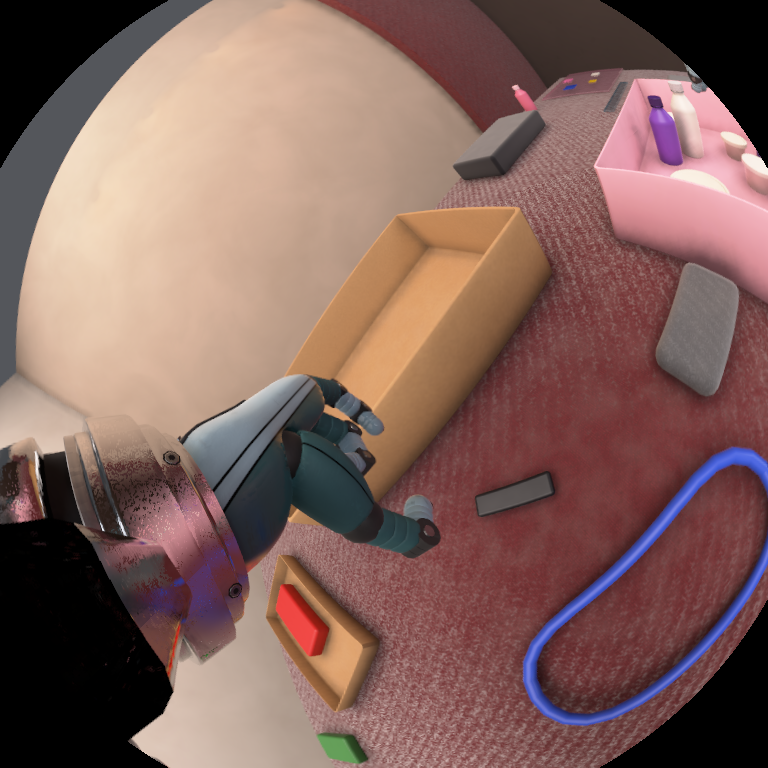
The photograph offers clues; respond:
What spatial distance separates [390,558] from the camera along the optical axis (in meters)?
0.351

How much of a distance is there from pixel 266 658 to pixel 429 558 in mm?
989

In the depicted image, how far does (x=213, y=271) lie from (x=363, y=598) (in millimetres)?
1148

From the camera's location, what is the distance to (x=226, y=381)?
1.082 m

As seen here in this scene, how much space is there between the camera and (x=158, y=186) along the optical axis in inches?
21.55

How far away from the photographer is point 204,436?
57 millimetres

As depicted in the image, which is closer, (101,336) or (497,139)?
(497,139)

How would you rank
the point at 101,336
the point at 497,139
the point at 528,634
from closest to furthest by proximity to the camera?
the point at 528,634 < the point at 497,139 < the point at 101,336

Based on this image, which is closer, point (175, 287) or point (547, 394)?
point (547, 394)

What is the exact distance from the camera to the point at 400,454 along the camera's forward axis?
37.3cm

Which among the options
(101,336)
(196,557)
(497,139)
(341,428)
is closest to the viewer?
(196,557)

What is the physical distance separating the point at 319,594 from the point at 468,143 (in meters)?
1.826

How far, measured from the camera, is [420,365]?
307mm

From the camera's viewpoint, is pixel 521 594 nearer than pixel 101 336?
Yes

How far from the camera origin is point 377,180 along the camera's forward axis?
2.990ft

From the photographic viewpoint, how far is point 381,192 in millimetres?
947

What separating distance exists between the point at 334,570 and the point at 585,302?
61.8 cm

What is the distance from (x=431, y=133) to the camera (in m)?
0.849

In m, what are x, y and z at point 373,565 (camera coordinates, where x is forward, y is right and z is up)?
(0.366, -0.017, -0.299)

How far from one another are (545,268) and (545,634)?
466mm

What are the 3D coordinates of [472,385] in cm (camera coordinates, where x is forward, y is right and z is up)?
(36.5, 12.6, -0.2)

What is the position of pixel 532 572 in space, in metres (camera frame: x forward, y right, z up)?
(0.208, 0.164, -0.208)

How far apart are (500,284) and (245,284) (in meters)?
0.989
